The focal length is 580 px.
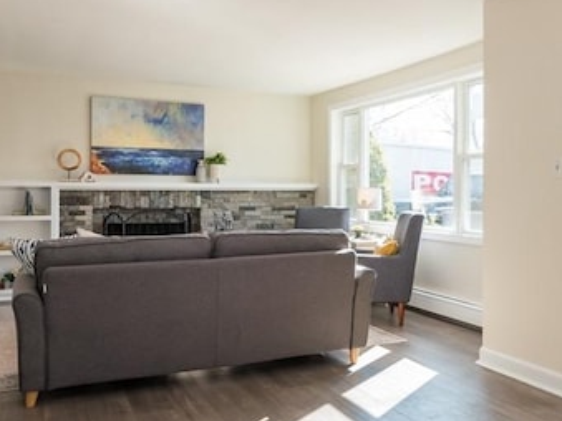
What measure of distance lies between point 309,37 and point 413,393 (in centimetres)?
291

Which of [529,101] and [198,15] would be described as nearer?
[529,101]

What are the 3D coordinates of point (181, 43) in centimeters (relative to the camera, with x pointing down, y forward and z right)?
(-145, 502, -86)

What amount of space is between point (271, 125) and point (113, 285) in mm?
4650

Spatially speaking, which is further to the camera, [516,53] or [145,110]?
[145,110]

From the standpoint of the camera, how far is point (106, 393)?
340 cm

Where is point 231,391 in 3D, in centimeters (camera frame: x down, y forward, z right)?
(105, 343, -29)

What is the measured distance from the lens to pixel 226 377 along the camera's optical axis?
370cm

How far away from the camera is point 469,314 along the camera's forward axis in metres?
5.03

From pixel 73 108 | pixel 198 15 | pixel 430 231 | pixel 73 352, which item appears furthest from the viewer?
pixel 73 108

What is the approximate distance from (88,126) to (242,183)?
1912mm

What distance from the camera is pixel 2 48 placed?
17.4ft

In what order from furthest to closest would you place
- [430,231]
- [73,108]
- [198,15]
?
[73,108] > [430,231] > [198,15]

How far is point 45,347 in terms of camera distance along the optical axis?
3.15 metres

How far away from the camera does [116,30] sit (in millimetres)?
4606

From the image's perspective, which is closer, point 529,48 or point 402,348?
point 529,48

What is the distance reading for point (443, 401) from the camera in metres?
3.23

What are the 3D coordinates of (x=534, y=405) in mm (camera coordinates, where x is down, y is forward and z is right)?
(1048, 3175, 1369)

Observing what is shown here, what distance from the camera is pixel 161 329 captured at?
11.1 ft

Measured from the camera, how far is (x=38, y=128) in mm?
6446

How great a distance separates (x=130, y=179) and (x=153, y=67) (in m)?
1.46

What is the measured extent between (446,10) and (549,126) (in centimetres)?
119

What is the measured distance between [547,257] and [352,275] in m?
1.21
